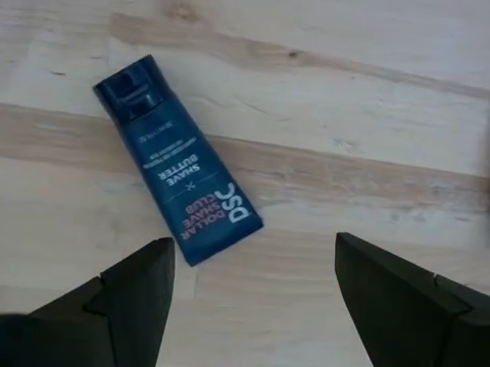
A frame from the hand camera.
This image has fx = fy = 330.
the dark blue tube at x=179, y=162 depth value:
15 cm
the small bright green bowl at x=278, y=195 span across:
No small bright green bowl in this image
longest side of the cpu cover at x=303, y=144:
No cpu cover in this image
